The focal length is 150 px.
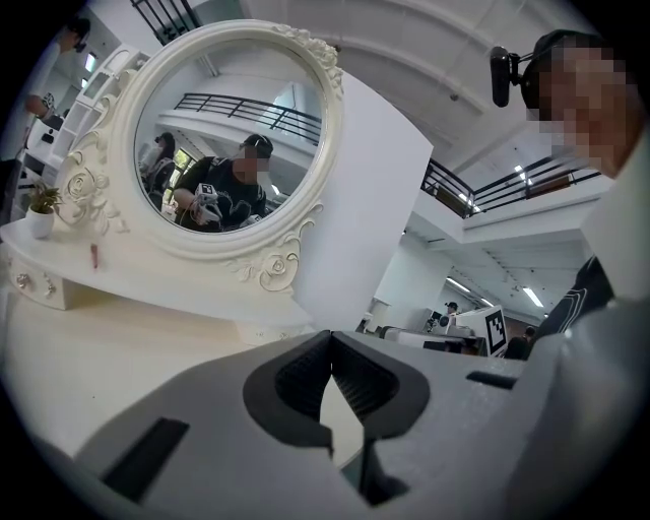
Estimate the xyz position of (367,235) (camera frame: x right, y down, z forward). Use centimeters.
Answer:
(20.5, -11.7, 75.6)

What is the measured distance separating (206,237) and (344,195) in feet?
2.122

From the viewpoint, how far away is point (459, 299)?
4.015m

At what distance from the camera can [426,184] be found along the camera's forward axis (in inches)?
106.88

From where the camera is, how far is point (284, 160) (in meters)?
0.376

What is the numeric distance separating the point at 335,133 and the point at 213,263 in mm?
501

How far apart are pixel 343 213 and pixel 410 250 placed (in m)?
3.468

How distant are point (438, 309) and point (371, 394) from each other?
5.226m

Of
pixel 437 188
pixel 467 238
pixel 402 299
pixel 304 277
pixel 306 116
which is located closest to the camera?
pixel 306 116

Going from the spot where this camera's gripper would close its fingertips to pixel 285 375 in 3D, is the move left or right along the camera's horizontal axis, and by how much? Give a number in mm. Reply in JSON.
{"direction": "left", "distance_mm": 26}

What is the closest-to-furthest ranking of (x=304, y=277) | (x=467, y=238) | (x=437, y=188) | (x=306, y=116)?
(x=306, y=116) < (x=304, y=277) < (x=467, y=238) < (x=437, y=188)

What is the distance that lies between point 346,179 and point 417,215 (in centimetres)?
229.3

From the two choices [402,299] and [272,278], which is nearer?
[272,278]

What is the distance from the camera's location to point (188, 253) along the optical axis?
0.258 meters

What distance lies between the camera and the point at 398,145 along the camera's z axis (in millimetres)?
760

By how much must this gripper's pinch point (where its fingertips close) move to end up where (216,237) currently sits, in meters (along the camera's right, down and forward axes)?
(-0.253, -0.100, 0.188)

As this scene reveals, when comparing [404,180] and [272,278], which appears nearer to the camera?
[272,278]

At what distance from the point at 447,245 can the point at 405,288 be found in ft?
4.652

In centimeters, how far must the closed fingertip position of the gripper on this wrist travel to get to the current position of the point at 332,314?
67.8

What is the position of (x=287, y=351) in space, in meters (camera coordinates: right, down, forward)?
(-0.020, 0.050, 0.072)

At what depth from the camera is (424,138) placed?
777 mm

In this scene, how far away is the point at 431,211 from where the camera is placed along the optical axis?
2393 mm

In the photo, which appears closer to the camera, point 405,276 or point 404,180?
point 404,180

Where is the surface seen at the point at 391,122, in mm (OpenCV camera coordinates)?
(423, -887, 760)

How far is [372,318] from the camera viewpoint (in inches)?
129.27

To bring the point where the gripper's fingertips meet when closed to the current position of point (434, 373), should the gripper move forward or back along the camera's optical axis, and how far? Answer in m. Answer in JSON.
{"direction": "back", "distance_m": 0.063}

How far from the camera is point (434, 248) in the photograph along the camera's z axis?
341.1 centimetres
